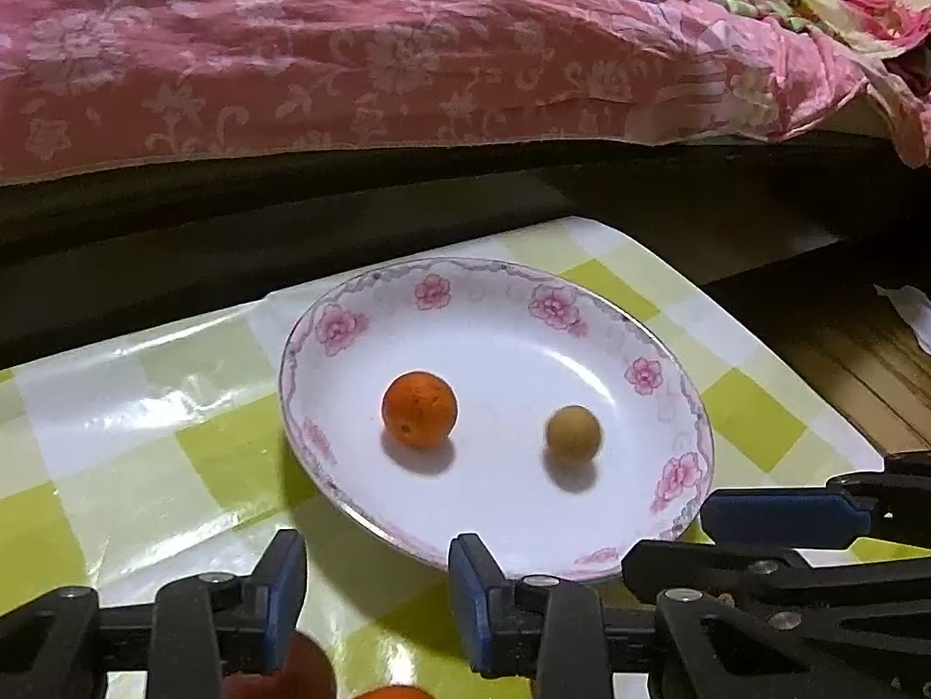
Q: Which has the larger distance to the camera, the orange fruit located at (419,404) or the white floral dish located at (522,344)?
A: The white floral dish.
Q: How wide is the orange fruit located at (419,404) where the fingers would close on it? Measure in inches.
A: 1.2 inches.
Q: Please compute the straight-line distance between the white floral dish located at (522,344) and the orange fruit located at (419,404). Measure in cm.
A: 9.0 centimeters.
